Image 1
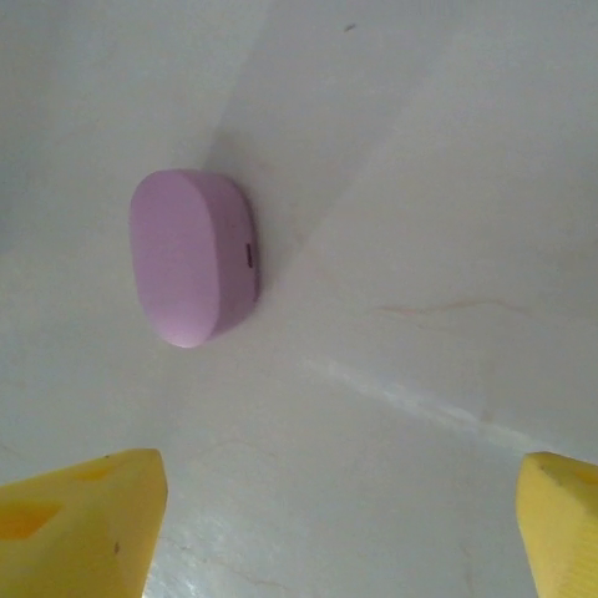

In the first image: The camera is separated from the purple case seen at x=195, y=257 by 16.0 cm.
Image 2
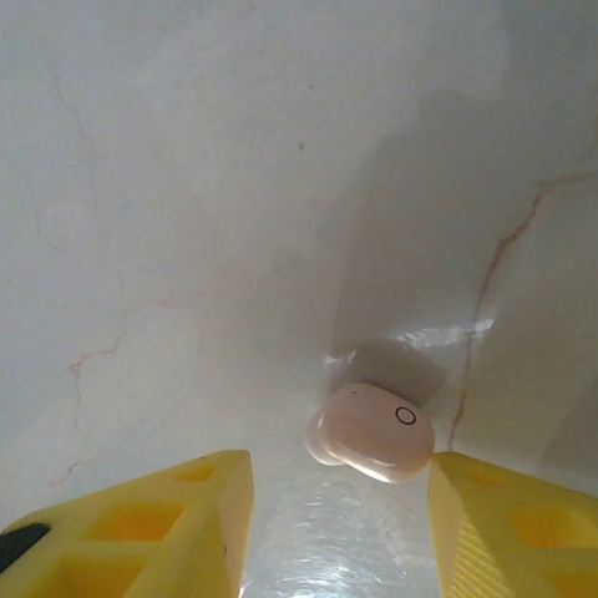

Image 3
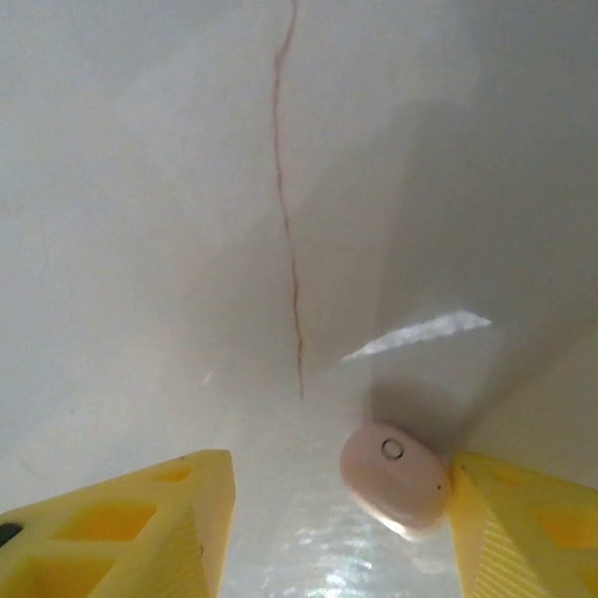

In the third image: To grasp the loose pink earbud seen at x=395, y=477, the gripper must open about 2.1 cm.
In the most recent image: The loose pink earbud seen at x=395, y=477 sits 8.7 cm from the camera.
